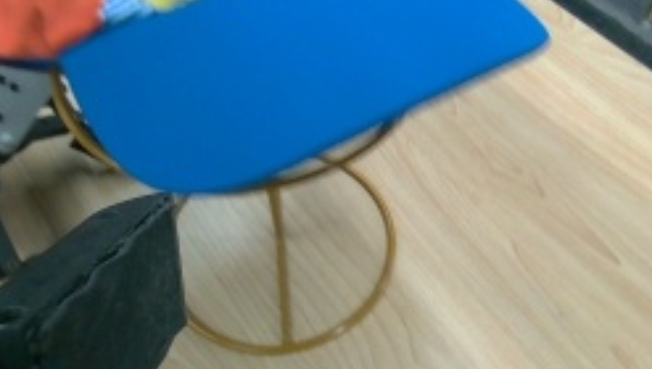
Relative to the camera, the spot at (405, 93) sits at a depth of 13.9 cm.
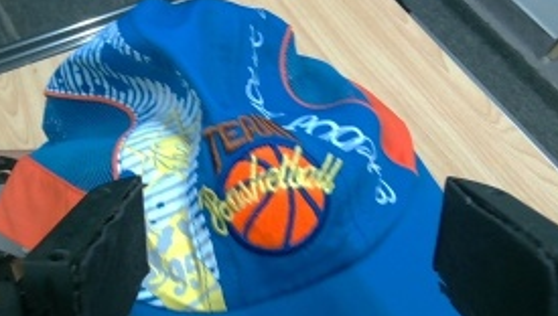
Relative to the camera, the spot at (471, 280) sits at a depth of 8.8 cm.
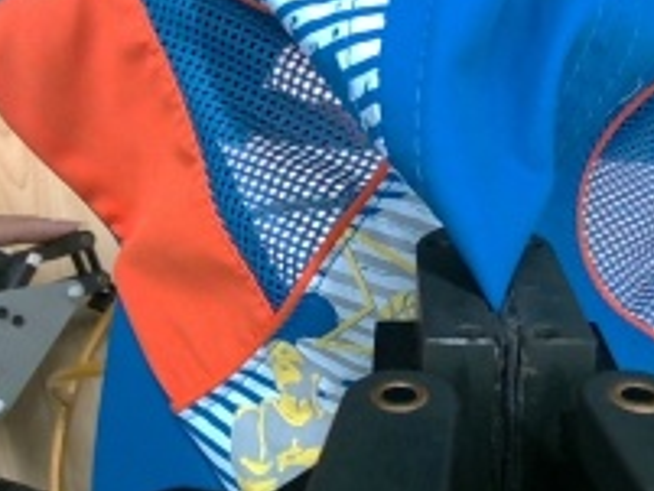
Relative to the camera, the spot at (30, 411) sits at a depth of 39.3 cm.
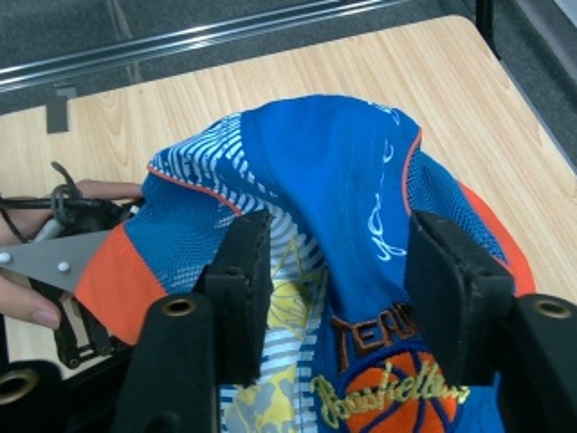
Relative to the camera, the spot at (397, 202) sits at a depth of 15.2 cm.
